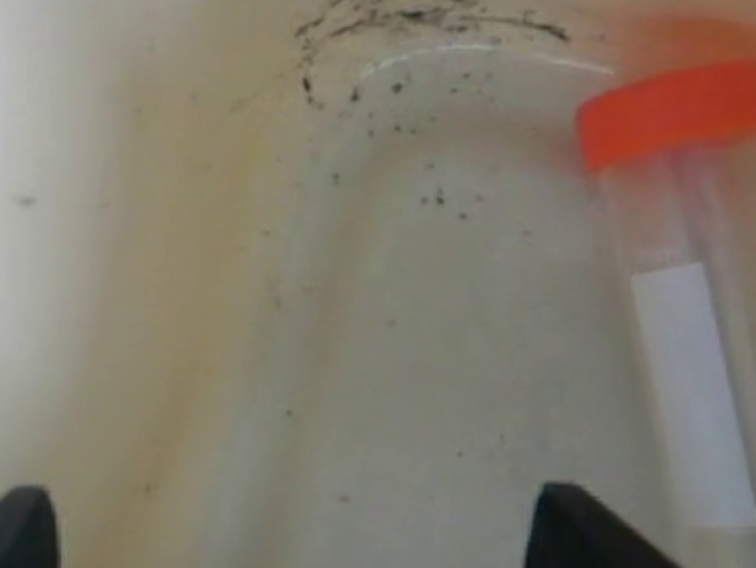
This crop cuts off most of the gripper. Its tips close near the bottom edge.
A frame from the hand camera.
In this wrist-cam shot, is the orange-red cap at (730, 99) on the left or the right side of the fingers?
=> right
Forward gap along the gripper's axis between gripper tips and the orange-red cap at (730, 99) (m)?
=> 0.076
